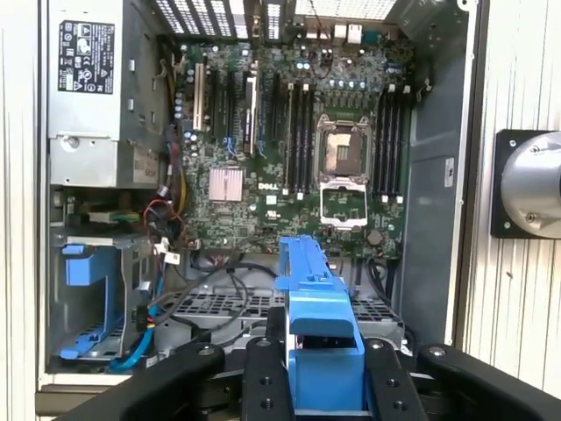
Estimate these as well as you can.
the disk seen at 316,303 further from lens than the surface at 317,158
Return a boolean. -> false
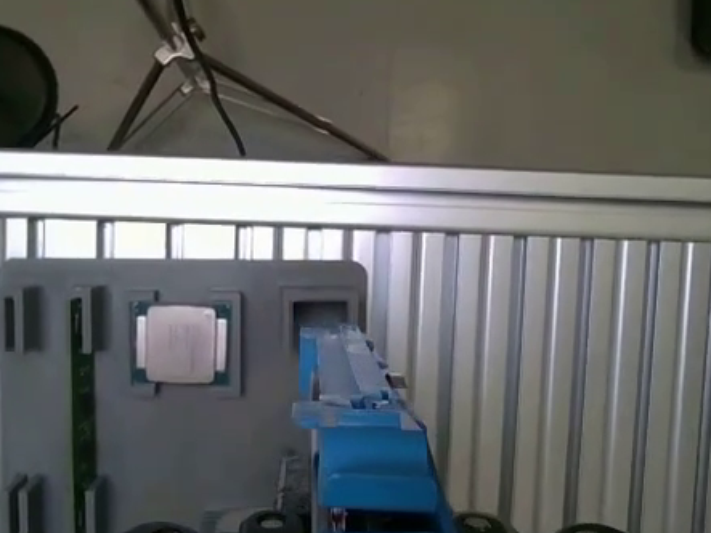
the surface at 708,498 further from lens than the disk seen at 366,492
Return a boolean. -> true
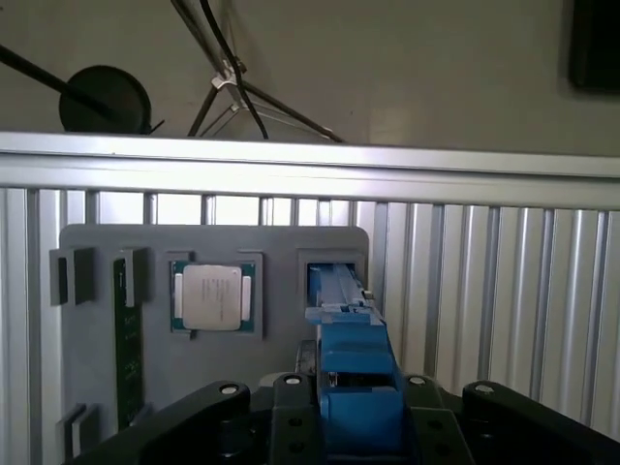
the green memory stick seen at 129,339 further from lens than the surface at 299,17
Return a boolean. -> false
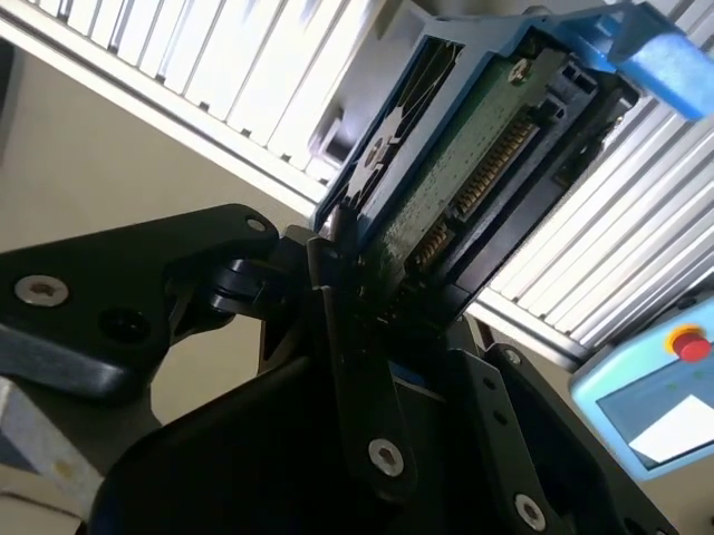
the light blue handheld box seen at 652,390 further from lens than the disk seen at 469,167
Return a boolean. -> true
